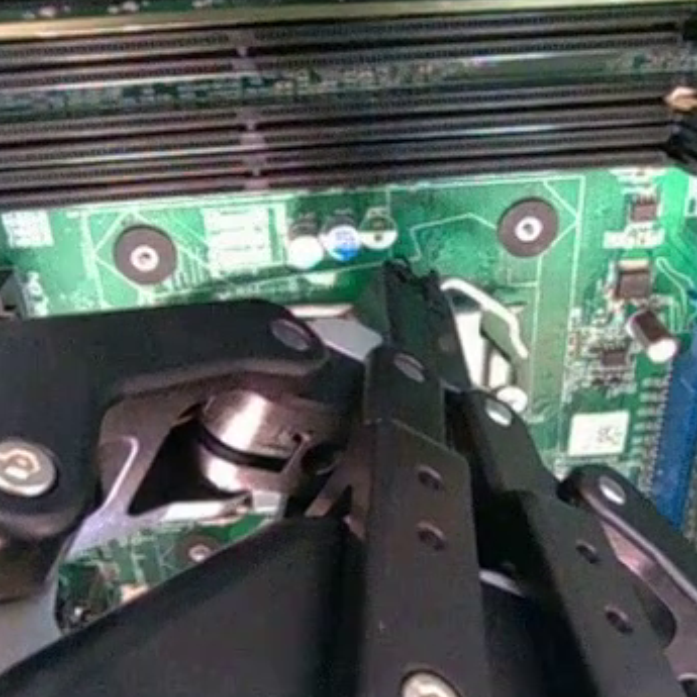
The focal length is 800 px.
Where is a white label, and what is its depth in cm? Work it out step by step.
Position in the image: (599, 435)
Endpoints: (571, 435), (628, 432)
Apparent span = √((628 − 571)² + (435 − 432)²) = 57 px
Real span ≈ 1.4 cm
Depth = focal length × real span ÷ apparent span = 800 × 1.4 ÷ 57 = 19.6 cm
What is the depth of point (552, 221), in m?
0.159
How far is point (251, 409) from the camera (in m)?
0.111
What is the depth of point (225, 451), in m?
0.115
